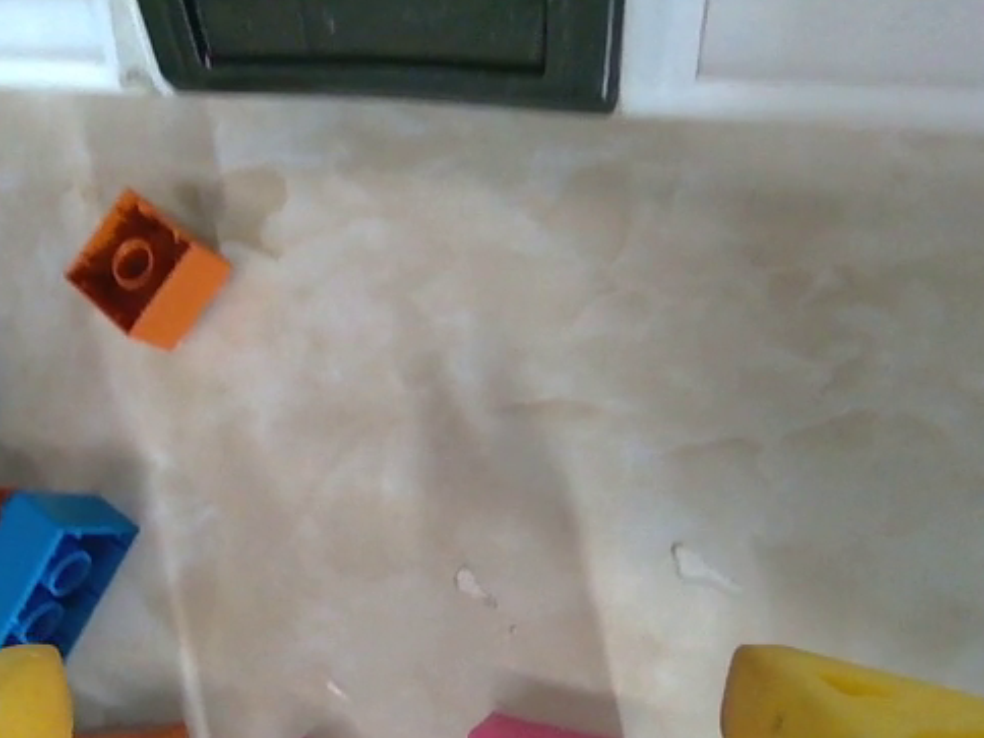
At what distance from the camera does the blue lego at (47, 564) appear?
It's roughly 20.6 centimeters from the lens.
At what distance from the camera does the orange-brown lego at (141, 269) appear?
It's roughly 22.1 centimeters from the lens.
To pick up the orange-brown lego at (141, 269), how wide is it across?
I'd put it at 3.7 centimeters.
